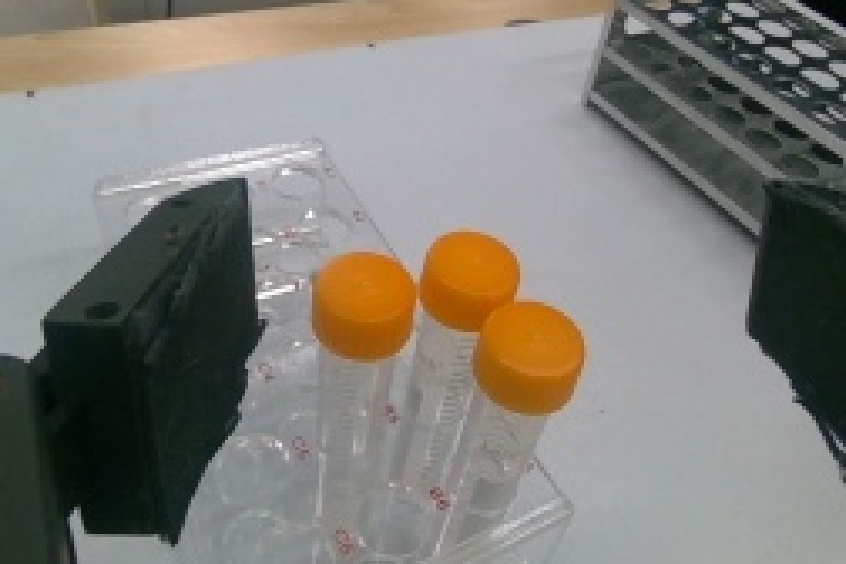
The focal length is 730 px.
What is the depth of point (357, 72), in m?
0.441
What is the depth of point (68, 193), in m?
0.328
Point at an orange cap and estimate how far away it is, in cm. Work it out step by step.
Location: (532, 350)
Edges: (512, 406), (545, 308)
Size in the image = sqrt((545 - 512)^2 + (406 - 308)^2) = 103 px
True size ≈ 2.1 cm
Depth = focal length * true size / size in the image = 730 * 2.1 / 103 = 14.9 cm
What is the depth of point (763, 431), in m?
0.282
